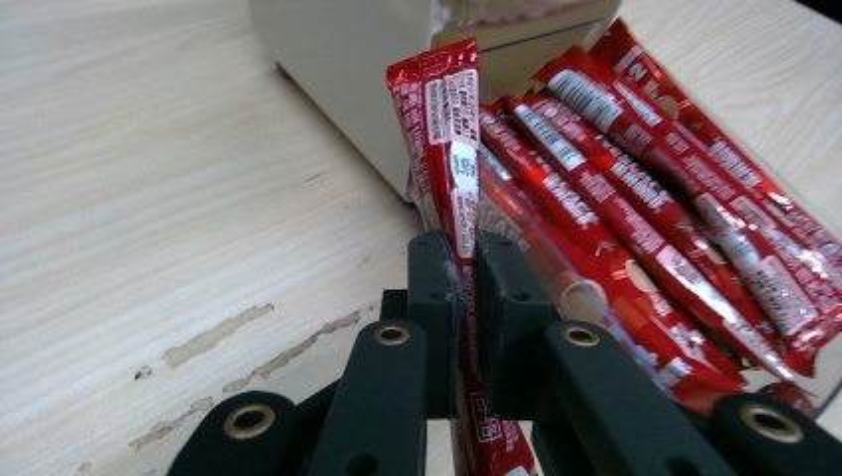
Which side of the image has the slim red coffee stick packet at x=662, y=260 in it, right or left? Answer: Right
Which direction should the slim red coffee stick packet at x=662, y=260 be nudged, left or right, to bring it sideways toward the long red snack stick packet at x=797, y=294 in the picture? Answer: Right
